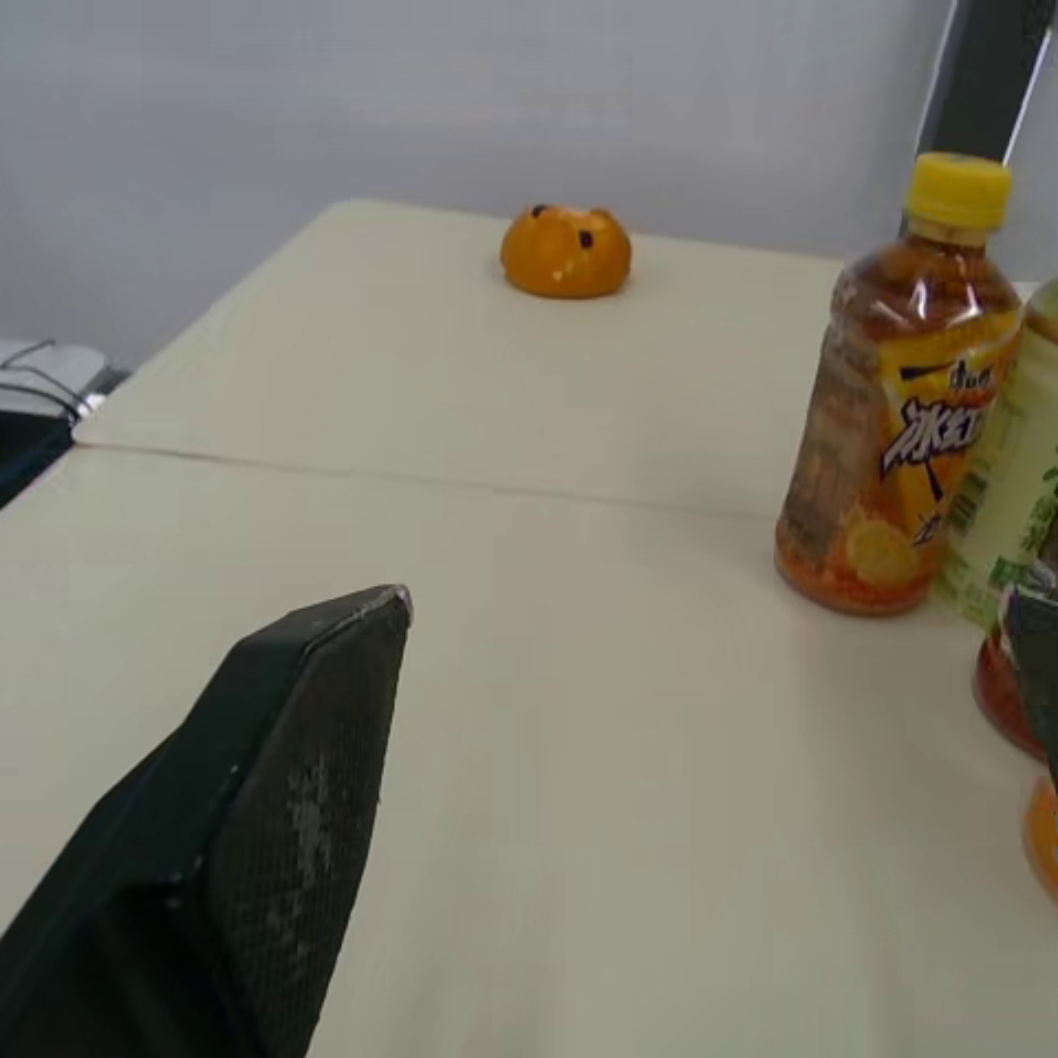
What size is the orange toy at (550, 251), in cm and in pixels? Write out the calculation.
Physical size ≈ 9.3 cm
Opposite edges: (501, 251), (631, 251)
Size in the image = 631 − 501 = 130 px
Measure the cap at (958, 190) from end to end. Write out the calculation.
Physical size ≈ 2.9 cm
Opposite edges: (913, 182), (1006, 200)
Size in the image = √((1006 − 913)² + (200 − 182)²) = 95 px
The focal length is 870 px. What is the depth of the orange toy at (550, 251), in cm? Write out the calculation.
Depth = focal length × physical size ÷ size in the image = 870 × 9.3 ÷ 130 = 62.2 cm
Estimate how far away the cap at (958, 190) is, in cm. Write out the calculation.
Depth = focal length × physical size ÷ size in the image = 870 × 2.9 ÷ 95 = 26.6 cm
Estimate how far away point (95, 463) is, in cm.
37.4
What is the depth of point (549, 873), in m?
0.228
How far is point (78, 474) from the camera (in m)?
0.366
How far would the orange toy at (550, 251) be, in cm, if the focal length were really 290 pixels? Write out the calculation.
Depth = focal length × physical size ÷ size in the image = 290 × 9.3 ÷ 130 = 20.7 cm
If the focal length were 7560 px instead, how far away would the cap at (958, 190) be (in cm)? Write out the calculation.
Depth = focal length × physical size ÷ size in the image = 7560 × 2.9 ÷ 95 = 230.8 cm
